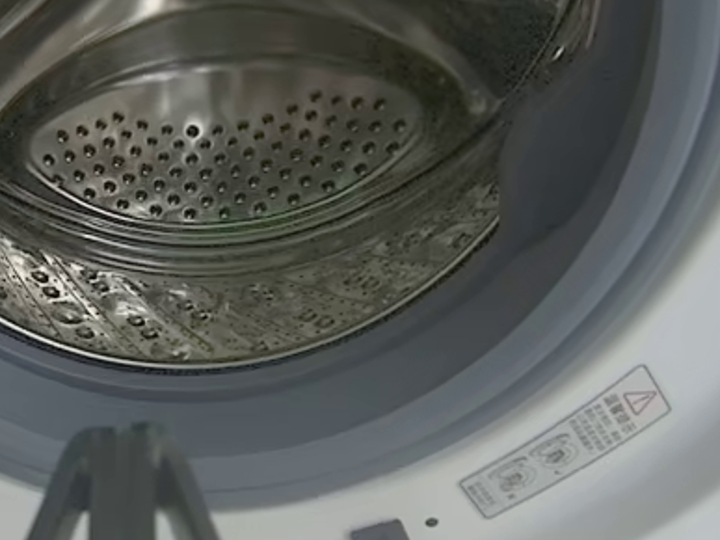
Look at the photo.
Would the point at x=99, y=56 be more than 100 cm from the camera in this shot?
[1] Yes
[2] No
2
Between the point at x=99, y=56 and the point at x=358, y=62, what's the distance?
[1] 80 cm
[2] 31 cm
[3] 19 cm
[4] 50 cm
3
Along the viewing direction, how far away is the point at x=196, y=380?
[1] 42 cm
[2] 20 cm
1
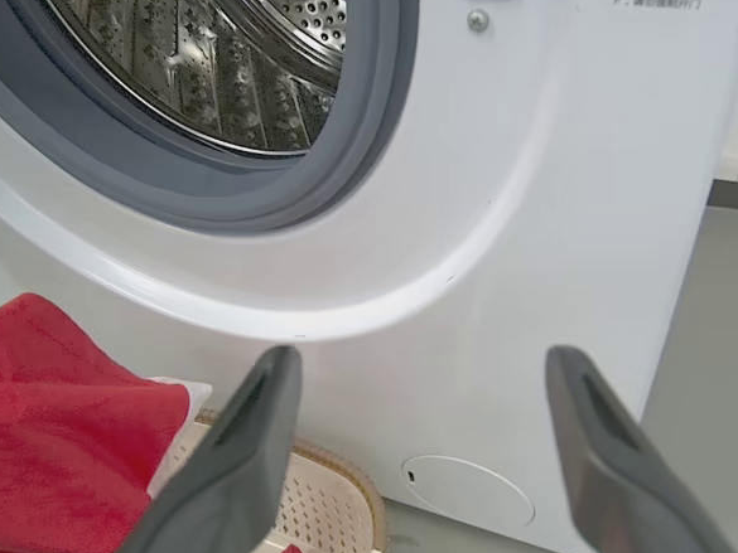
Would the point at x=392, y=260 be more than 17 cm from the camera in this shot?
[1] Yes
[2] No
1
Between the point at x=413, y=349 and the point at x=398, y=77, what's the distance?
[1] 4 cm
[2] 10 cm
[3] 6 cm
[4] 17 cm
4
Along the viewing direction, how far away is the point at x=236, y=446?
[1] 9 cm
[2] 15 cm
1
